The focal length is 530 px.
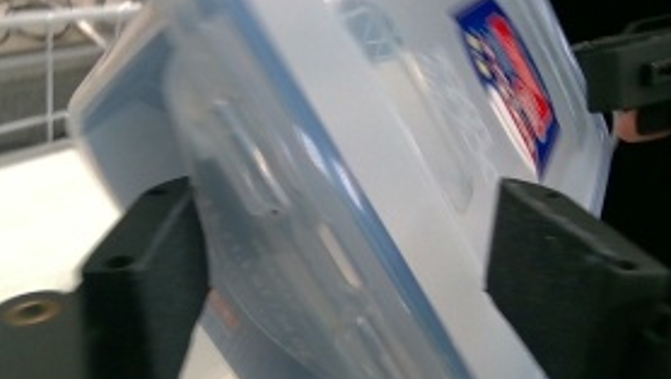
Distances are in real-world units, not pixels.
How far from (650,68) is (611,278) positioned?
156mm

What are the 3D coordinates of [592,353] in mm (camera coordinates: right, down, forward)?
(40, 26, 81)

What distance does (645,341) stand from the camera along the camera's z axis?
0.08m

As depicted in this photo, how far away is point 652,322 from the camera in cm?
7.9

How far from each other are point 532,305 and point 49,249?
15.27 inches

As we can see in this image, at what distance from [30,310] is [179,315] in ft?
0.08

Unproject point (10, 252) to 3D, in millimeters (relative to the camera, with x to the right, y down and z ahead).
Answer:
(-241, 46, 375)

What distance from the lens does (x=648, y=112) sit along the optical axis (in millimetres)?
243

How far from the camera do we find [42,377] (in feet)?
0.19

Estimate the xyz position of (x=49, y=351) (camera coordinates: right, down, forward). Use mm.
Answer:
(-36, 20, 63)

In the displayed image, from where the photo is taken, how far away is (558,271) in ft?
0.29

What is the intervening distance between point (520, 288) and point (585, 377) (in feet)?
0.07

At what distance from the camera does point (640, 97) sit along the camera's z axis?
20.5 cm

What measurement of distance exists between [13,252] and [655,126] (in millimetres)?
413

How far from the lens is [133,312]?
75 millimetres

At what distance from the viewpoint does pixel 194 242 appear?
4.09 inches

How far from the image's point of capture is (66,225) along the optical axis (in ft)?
1.34
